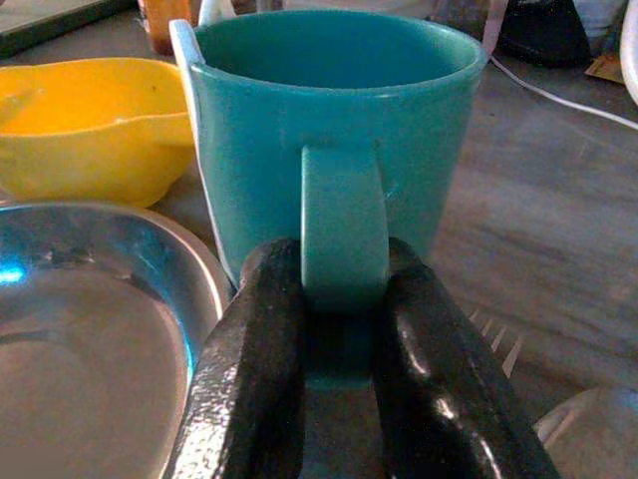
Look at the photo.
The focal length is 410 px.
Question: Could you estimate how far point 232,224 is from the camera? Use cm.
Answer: Point 232,224 sits about 10.8 cm away.

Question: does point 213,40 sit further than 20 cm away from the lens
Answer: No

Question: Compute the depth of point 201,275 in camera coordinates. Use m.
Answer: About 0.135 m.

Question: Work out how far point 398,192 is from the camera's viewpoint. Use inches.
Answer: Estimated at 3.7 in.

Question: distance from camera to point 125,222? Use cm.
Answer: 15.4 cm from the camera.

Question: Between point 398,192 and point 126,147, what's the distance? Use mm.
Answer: Just about 123 mm.

